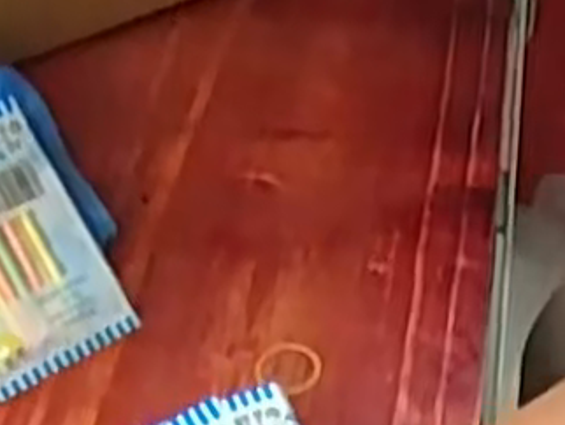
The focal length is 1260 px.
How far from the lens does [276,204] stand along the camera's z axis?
517 mm

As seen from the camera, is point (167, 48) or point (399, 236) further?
point (167, 48)

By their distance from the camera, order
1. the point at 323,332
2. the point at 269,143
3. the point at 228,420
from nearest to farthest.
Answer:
1. the point at 228,420
2. the point at 323,332
3. the point at 269,143

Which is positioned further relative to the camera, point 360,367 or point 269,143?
point 269,143

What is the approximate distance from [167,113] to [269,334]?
0.402ft

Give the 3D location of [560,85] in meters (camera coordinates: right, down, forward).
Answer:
(0.248, -0.114, 1.115)

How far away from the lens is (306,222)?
0.510m

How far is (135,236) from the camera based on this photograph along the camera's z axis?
1.697ft

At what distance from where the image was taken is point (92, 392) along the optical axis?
0.468 meters

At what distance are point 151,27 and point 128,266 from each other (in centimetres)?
13.5

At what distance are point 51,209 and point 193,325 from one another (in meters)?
0.071

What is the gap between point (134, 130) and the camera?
546mm

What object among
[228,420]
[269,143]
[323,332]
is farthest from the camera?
[269,143]

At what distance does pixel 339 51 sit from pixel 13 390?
8.20 inches

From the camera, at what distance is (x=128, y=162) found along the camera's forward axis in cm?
53.8

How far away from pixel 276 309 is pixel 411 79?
0.130 meters

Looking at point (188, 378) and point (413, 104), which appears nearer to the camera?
point (188, 378)

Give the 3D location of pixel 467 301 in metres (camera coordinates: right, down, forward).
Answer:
(0.070, 0.034, 0.479)

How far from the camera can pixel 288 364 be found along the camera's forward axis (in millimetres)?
473

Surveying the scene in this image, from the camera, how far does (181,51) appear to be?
1.876 feet

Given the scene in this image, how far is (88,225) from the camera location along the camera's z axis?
19.64 inches

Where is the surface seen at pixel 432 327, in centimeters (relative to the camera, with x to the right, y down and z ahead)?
(5.6, 4.3, 47.4)

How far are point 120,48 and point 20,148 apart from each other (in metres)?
0.100
